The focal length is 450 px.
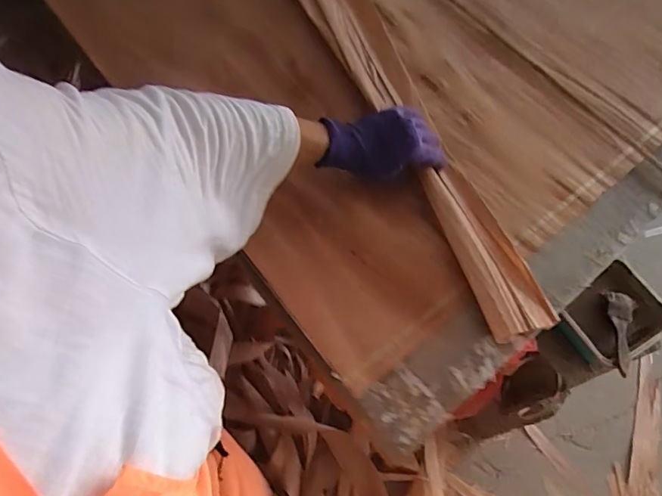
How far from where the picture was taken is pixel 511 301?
474 millimetres

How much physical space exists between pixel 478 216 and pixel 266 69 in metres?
0.364

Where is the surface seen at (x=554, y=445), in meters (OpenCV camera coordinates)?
(0.633, 0.561, 1.261)

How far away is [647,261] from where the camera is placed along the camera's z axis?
1.513m

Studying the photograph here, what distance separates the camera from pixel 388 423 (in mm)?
449

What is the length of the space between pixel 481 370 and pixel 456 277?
107 mm

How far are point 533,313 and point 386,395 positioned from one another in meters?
0.179

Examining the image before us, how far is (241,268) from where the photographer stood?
119.0 cm

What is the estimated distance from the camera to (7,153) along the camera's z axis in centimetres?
21.3

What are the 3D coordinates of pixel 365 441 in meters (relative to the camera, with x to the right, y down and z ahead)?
(0.083, 0.468, 1.092)

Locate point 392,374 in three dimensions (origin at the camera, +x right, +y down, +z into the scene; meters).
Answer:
(0.064, 0.131, 0.466)

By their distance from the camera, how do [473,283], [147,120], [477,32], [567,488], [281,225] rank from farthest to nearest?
[567,488] → [477,32] → [281,225] → [473,283] → [147,120]

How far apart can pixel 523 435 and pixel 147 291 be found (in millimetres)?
1284

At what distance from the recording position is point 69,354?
0.730ft

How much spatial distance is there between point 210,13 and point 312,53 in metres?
0.182

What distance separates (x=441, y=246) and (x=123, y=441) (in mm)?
394

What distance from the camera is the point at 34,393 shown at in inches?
8.02

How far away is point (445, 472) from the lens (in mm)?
1201

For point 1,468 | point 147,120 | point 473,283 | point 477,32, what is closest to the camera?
point 1,468

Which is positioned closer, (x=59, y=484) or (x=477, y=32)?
(x=59, y=484)

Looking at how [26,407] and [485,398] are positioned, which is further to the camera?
[485,398]

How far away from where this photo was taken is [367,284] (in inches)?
20.23

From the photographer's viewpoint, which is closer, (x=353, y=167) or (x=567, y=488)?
(x=353, y=167)
